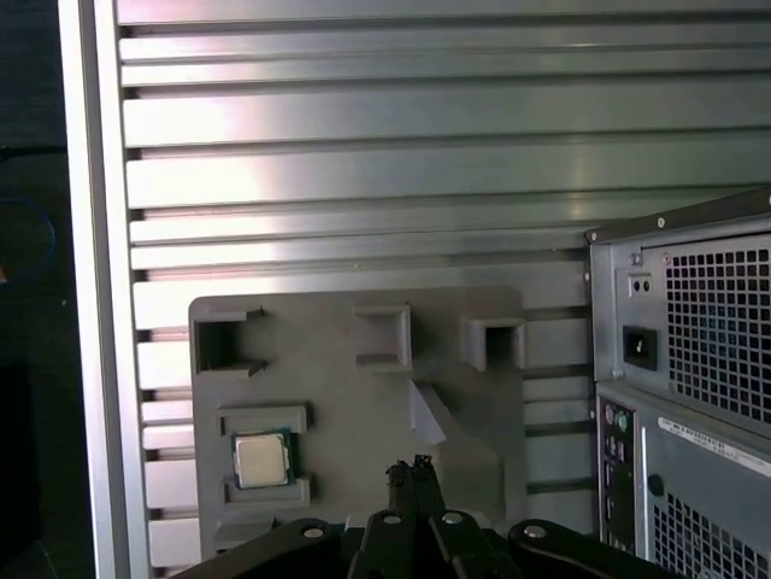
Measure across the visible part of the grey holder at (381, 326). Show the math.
True span ≈ 3.8 cm
Edge pixels: (382, 305), (382, 372)
Apparent span = 372 − 305 = 67 px
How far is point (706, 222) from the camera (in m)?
0.207
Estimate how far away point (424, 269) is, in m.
0.321
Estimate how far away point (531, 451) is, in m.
0.327
